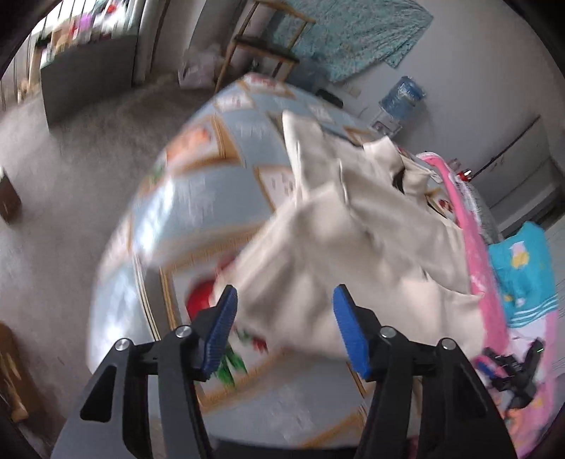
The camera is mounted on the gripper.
For the spot at (440, 214) versus the bed cover seen at (198, 184), the deeper object is the spot at (440, 214).
Taking the spot at (401, 378) as the reference, the spot at (201, 328) is farther away by 2.7 cm.
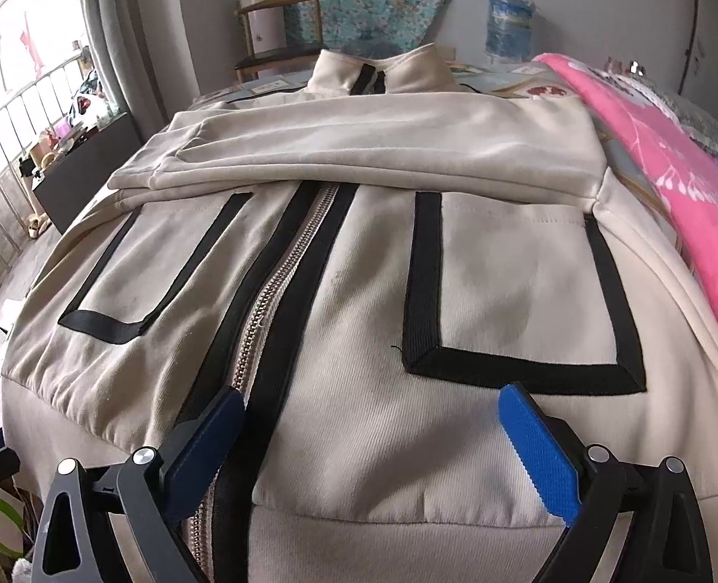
For the spot at (514, 525) versus the spot at (395, 333), the deeper object is the spot at (395, 333).
Taking the large beige zip-up jacket seen at (364, 284) as the reference, the spot at (315, 33) is farther away by 127.5 cm.
